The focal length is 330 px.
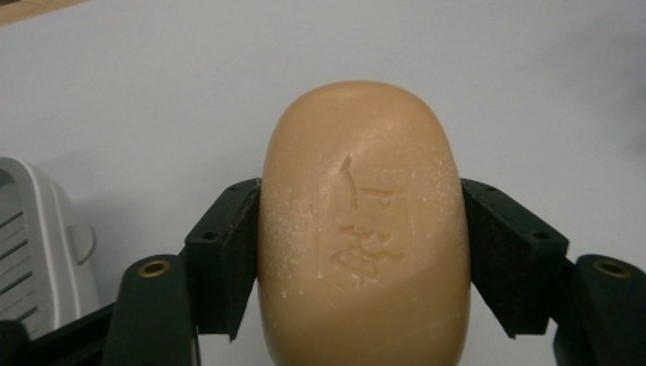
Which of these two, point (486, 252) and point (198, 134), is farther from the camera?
point (198, 134)

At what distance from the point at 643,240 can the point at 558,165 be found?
0.190 feet

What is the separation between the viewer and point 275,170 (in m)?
0.08

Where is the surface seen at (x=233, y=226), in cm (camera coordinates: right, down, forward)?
(-1.9, 1.0, 7.3)

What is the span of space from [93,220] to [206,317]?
164 mm

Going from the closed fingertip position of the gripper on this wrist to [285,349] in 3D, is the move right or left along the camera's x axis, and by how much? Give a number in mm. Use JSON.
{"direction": "left", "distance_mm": 19}

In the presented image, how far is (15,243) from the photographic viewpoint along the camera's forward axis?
14.6cm

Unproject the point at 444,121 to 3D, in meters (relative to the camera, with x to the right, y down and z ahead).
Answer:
(0.085, -0.042, 0.227)

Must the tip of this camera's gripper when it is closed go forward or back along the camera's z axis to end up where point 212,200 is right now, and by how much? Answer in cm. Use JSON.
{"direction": "forward", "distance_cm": 8.5}

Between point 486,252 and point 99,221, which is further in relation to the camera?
point 99,221

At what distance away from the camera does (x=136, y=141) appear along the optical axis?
0.22 meters

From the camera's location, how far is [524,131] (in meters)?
0.22

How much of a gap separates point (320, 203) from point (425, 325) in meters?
0.04

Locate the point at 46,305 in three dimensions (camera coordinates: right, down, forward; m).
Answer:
(-0.099, 0.044, 0.118)

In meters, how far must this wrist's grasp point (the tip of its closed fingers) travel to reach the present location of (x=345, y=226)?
0.04

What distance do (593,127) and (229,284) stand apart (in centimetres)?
26.5

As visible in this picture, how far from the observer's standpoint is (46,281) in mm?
121

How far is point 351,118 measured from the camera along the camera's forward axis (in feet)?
0.27

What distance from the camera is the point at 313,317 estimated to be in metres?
0.07

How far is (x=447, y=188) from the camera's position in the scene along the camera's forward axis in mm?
80

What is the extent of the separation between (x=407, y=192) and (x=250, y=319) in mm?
124

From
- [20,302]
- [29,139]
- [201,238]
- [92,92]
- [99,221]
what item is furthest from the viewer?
[92,92]

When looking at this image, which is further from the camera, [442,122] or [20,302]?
[442,122]

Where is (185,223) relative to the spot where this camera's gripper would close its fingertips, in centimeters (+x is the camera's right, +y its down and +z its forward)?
(-8.9, 1.7, 7.8)

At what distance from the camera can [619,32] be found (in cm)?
27.7

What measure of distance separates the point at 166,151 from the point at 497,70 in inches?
9.81

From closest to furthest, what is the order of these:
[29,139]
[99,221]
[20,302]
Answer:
[20,302] → [99,221] → [29,139]
